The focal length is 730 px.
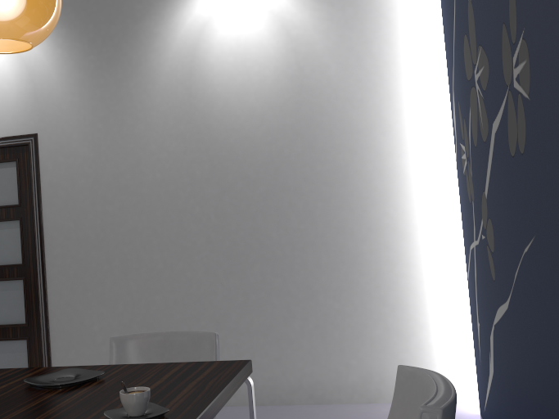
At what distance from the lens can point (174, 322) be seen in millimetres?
5178

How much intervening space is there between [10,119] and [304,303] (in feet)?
8.53

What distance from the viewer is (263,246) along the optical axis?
16.7 ft

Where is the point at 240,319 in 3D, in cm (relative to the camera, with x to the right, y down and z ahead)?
(-28, 77, 511)

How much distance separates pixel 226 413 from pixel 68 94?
257cm

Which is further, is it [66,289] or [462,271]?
[66,289]

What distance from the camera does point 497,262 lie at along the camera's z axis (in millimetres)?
3217

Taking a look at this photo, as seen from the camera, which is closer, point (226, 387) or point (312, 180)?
point (226, 387)

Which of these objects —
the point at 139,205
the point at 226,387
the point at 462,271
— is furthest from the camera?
the point at 139,205

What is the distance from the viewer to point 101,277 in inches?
207

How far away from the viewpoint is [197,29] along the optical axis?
16.9 ft

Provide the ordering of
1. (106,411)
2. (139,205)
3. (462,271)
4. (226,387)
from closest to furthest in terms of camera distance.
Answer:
(106,411)
(226,387)
(462,271)
(139,205)

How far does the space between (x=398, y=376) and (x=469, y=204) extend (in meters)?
2.01

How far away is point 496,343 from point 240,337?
6.80 feet

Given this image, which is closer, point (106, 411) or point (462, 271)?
point (106, 411)

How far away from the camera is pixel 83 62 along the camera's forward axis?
528 cm

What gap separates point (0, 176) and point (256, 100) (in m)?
2.07

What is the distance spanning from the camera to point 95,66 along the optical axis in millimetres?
5271

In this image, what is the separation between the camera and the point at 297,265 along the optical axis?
199 inches

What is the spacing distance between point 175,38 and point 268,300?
1.99 m

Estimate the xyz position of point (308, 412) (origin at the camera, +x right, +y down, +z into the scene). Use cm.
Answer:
(18, 133, 484)

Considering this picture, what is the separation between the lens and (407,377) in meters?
2.23

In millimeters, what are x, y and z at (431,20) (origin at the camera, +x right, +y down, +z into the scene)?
(1021, -1270, 4921)
